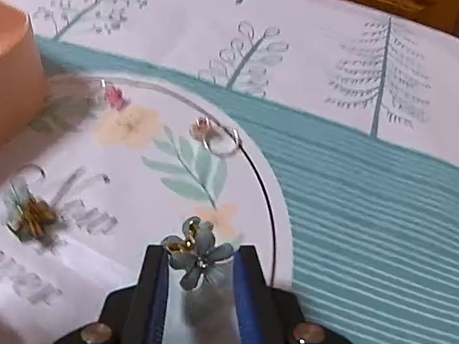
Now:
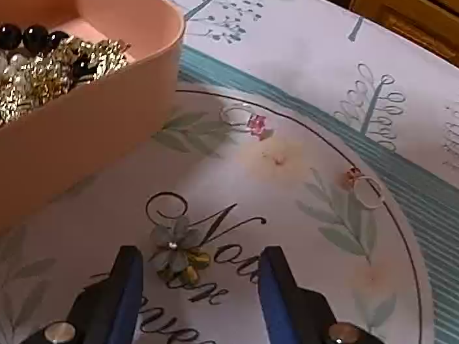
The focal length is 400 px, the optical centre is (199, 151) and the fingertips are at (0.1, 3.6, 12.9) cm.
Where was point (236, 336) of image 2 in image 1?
[73, 280]
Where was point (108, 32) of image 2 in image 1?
out of view
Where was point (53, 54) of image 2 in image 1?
out of view
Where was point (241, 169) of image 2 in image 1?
[96, 137]
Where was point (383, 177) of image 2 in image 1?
[245, 124]
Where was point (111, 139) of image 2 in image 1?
out of view
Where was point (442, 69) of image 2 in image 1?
[347, 12]
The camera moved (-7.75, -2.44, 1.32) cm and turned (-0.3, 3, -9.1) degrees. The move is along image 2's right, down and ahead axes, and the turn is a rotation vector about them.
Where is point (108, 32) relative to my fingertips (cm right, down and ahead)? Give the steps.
Same point in image 1: out of view, so can't triangulate
Estimated depth ≈ 21.9 cm
Right of the camera ≈ -5.2 cm
Down from the camera ≈ -6.8 cm
From the fingertips = (right, down, depth) − fingertips = (-5.2, -6.8, 21.9) − (0.1, 3.6, 12.9) = (-5.3, -10.4, 9.0) cm
Would closing now pinch that exact spot? no
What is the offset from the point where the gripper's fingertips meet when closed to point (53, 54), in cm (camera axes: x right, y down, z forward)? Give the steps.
Same point in image 1: out of view, so can't triangulate
Estimated depth ≈ 18.6 cm
Right of the camera ≈ -7.3 cm
Down from the camera ≈ -4.8 cm
From the fingertips = (right, down, depth) − fingertips = (-7.3, -4.8, 18.6) − (0.1, 3.6, 12.9) = (-7.4, -8.4, 5.7) cm
Would closing now pinch that exact spot? no
